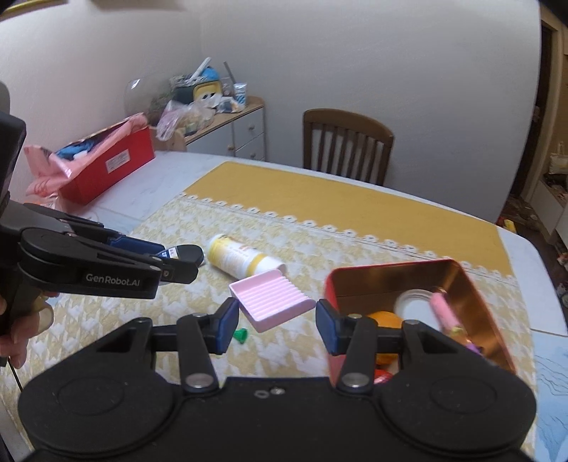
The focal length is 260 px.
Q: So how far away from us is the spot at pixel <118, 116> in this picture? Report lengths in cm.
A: Maybe 73.2 centimetres.
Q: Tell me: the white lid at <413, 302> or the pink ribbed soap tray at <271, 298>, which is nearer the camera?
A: The pink ribbed soap tray, by the look of it.
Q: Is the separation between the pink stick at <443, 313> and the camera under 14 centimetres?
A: No.
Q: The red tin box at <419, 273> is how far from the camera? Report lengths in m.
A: 0.292 metres, roughly.
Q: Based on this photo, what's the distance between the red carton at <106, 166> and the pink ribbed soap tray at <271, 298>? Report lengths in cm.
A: They're about 63.6 centimetres apart.
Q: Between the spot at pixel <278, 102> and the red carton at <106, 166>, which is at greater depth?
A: The spot at pixel <278, 102> is farther.
